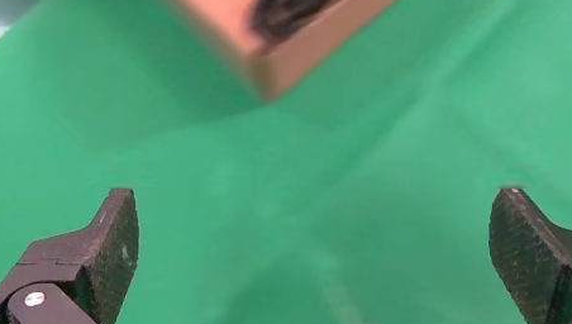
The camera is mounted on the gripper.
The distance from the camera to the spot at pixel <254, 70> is 31.0 cm.
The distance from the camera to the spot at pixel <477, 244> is 29.0 cm.
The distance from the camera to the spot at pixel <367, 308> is 28.7 cm.
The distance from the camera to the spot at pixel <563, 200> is 29.3 cm.
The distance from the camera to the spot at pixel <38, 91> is 36.1 cm.
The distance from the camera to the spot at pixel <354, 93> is 33.0 cm.
